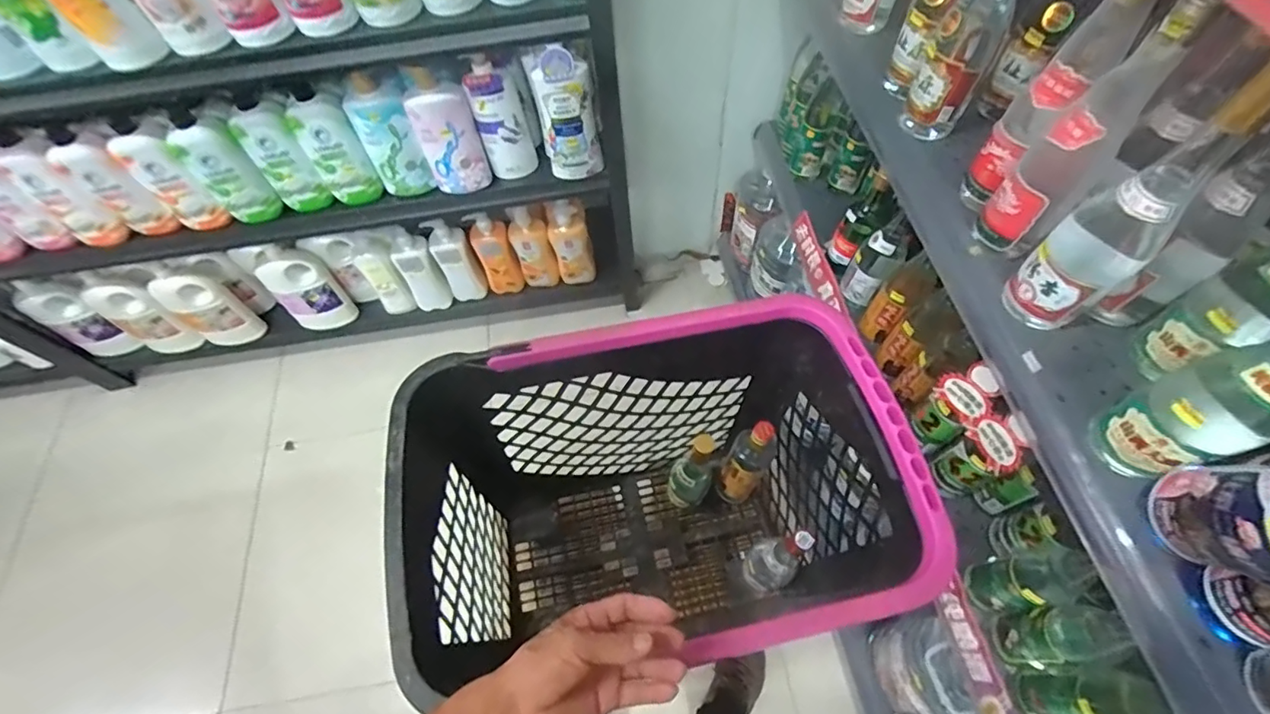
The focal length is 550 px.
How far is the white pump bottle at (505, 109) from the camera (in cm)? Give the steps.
Opposite edges: (478, 53), (521, 178)
True size: about 25.4 cm
Apparent size = sqrt((521 - 478)^2 + (178 - 53)^2) = 132 px
Distance = focal length * true size / apparent size = 550 * 25.4 / 132 = 105.8 cm
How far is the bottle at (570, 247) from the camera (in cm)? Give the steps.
Opposite edges: (560, 199), (580, 284)
True size: about 21.5 cm
Apparent size = sqrt((580 - 560)^2 + (284 - 199)^2) = 87 px
Distance = focal length * true size / apparent size = 550 * 21.5 / 87 = 135.9 cm
